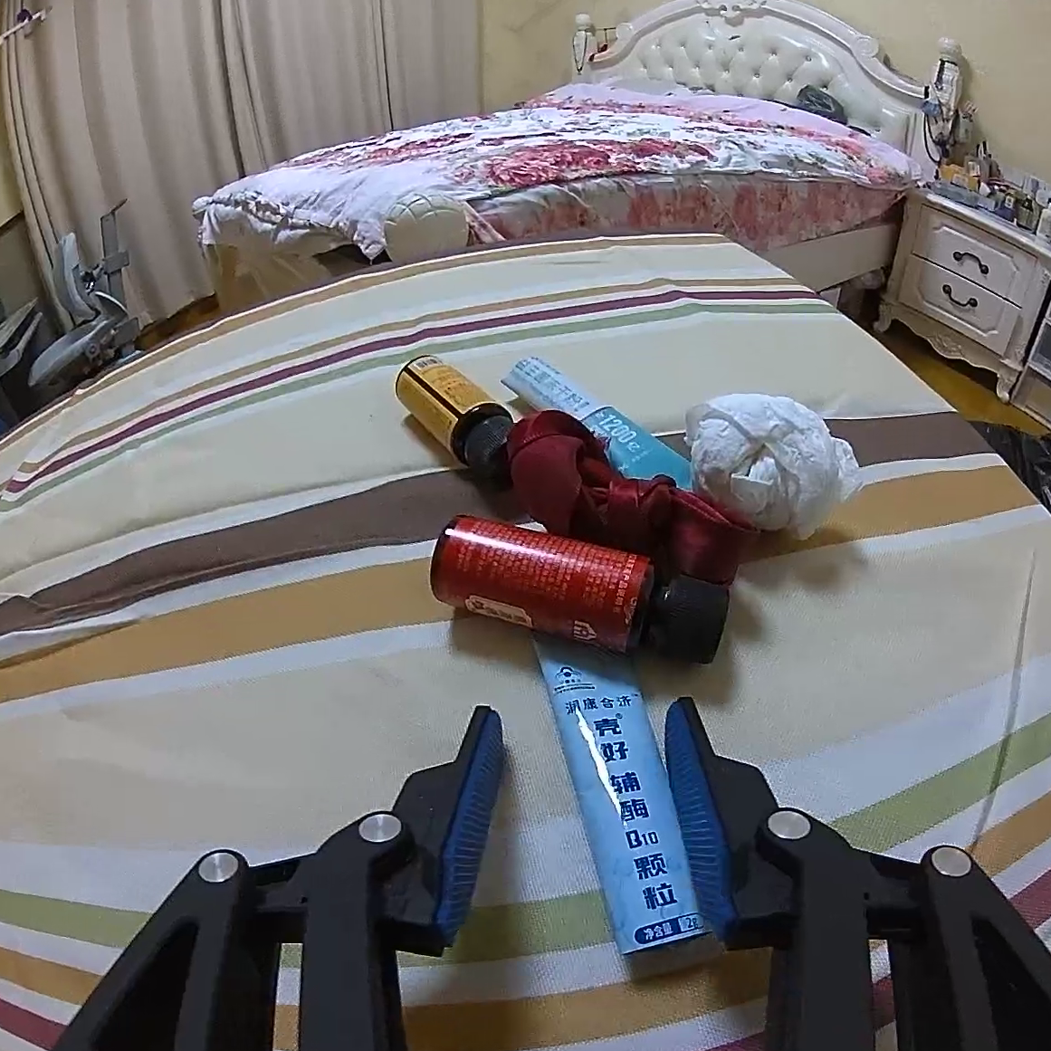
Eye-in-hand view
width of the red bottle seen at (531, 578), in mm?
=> 22 mm
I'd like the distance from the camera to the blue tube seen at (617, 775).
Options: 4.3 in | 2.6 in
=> 4.3 in
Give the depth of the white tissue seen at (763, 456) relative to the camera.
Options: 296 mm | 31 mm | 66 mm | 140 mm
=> 140 mm
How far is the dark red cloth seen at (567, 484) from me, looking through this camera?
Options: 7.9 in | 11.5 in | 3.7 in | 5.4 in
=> 5.4 in
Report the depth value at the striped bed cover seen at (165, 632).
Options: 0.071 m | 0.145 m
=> 0.145 m
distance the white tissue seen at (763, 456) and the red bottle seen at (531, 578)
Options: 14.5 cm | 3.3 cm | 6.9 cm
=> 6.9 cm
